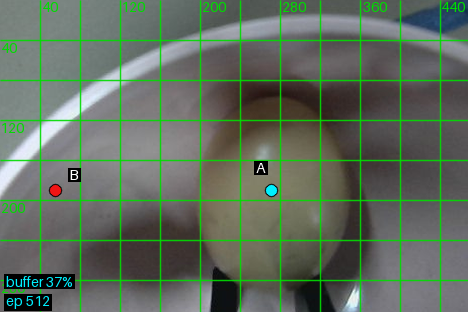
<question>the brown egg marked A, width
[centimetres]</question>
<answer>roughly 4.7 centimeters</answer>
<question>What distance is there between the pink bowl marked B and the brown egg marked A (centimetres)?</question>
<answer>Estimated: 7.1 centimeters.</answer>
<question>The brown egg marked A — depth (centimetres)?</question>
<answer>Around 14.0 centimeters.</answer>
